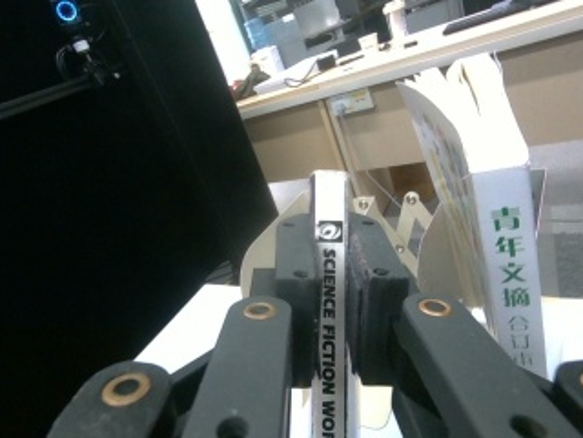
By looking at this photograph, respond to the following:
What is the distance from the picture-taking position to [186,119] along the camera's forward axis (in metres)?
1.50

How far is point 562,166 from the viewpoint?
5.965 ft

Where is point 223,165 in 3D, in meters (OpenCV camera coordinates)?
(-0.269, -0.212, 1.565)

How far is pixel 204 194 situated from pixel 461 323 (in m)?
1.56

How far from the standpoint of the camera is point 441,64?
4.419 feet

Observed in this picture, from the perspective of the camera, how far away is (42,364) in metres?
1.15

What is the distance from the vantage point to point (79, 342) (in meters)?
1.25

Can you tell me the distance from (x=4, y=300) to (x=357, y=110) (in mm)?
1341

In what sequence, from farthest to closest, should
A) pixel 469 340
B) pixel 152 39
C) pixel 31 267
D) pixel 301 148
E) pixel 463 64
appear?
pixel 301 148, pixel 152 39, pixel 31 267, pixel 463 64, pixel 469 340

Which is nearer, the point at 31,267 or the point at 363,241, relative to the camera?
the point at 363,241

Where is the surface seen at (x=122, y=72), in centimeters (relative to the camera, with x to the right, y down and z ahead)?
(-57.9, -50.4, 135.4)

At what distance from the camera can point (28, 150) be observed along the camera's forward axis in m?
1.15

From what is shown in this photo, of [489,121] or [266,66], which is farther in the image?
[266,66]

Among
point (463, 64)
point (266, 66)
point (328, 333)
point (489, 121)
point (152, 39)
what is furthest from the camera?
point (266, 66)

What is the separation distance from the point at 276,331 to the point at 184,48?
1469 millimetres

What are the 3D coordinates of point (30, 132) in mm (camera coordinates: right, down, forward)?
(-767, -254, 1151)

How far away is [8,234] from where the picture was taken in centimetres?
109.4

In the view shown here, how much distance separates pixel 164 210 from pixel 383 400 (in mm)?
1335

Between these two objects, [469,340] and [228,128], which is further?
[228,128]

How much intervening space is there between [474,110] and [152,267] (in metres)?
1.47

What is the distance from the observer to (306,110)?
167.5cm

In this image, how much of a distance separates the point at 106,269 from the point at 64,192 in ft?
0.94

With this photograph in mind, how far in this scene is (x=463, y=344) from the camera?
0.207 ft
